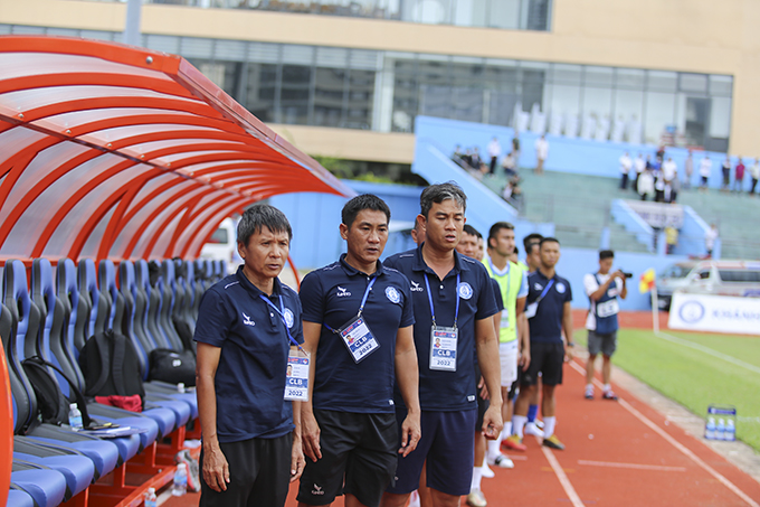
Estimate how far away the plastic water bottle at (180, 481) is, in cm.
551.2
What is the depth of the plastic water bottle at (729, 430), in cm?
843.8
